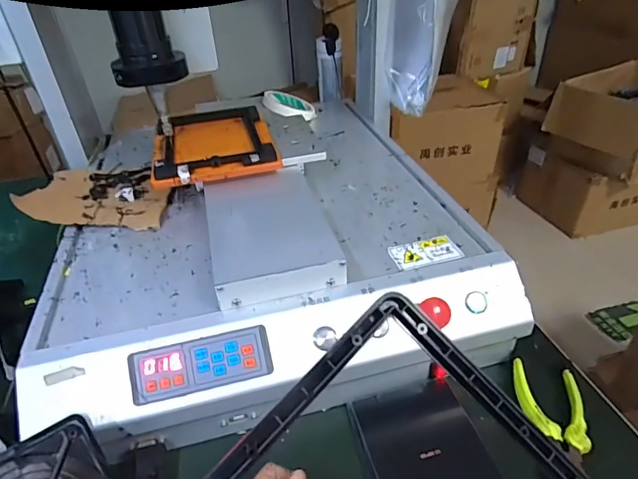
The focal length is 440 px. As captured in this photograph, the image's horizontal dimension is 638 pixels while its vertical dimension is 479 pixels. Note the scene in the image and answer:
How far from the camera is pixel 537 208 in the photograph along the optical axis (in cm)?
211.1

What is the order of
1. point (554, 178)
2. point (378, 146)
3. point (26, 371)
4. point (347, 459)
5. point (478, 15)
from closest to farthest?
1. point (26, 371)
2. point (347, 459)
3. point (378, 146)
4. point (478, 15)
5. point (554, 178)

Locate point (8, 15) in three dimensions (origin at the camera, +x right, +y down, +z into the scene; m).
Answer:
(-0.376, -0.271, 0.541)

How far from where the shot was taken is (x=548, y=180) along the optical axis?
2.009m

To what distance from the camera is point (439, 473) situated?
1.245 ft

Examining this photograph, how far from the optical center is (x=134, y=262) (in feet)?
1.527

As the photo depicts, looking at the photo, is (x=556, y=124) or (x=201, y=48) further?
(x=556, y=124)

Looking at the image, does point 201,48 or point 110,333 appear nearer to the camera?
point 110,333

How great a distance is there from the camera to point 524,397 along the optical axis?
16.58 inches

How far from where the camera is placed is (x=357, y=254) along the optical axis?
1.495ft

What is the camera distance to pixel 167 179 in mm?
511

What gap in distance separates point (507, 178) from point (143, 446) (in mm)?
2191

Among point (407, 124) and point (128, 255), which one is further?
point (407, 124)

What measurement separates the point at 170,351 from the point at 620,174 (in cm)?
185.6

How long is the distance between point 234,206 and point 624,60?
2.203m

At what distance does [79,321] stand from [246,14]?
191.6 cm

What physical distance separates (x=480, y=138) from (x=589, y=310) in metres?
0.759

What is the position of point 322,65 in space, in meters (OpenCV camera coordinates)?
(0.006, -0.331, 0.849)

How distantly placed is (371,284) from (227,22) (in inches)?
74.94

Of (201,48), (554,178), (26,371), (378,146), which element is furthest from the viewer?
(554,178)

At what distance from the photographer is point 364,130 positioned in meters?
0.729

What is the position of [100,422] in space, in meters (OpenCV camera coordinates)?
(-0.178, 0.148, 0.353)

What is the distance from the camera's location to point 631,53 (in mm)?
1921
